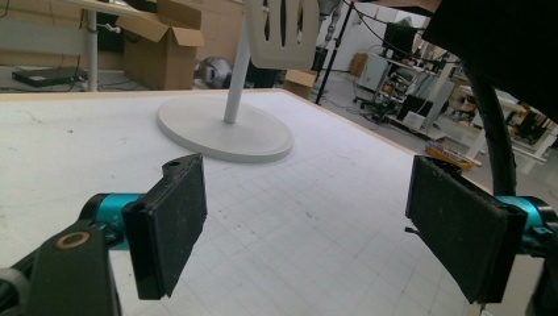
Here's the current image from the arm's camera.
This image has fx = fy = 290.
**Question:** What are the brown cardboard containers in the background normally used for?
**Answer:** storing or shipping things

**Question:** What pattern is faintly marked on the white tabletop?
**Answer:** a grid of thin lines

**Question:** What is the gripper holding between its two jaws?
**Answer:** The gripper isn't holding anything; its jaws are open and empty.

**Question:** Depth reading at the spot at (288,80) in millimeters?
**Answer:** Its depth is about 2808 millimetres.

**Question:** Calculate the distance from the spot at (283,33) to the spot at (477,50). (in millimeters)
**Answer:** Straight line: 176 millimetres.

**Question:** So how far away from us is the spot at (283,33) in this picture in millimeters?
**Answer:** It's about 282 millimetres away.

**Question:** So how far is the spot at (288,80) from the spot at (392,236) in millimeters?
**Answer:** approx 2630 millimetres

